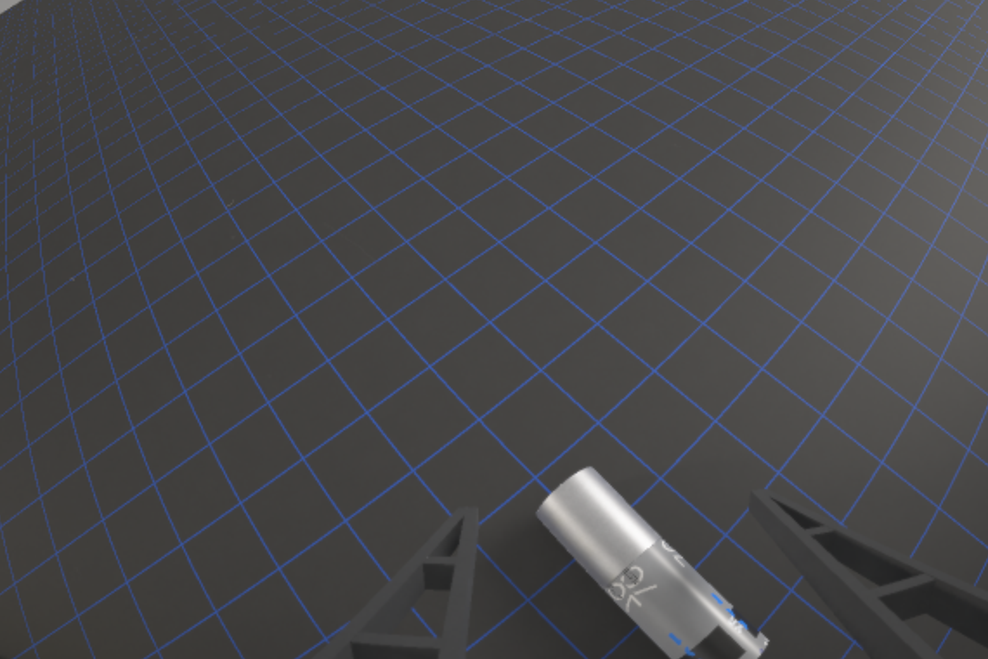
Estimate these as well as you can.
Which is closer to the gripper's jaws: the spot at pixel column 340, row 597, or the battery? Answer in JSON.
Answer: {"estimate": "battery"}
Which is closer to the gripper's jaws: the spot at pixel column 942, row 436, or the spot at pixel column 13, row 561? Answer in JSON.
Answer: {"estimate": "spot at pixel column 942, row 436"}
